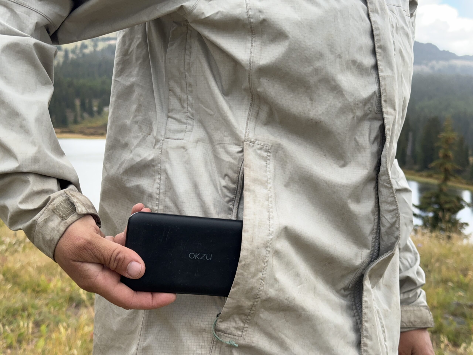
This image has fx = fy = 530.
How far should the jaws open to grab the black power bank? [cm] Roughly is fine. 8 centimeters.
How far is the jacket pocket at (251, 242) from the jacket cuff at (61, 219)? [cm] Roughly is fine. 18 centimeters.
Along whichever side is longest, how long is the jacket pocket at (251, 242)? [cm] Roughly is fine. 18 centimeters.
Now determine: the jacket zipper at (376, 241) or the jacket sleeve at (409, 261), which is farther from the camera? The jacket sleeve.
what's the real distance the black power bank at (184, 253) to the drawstring cord at (218, 338)
[cm] Roughly is fine. 9 centimeters.
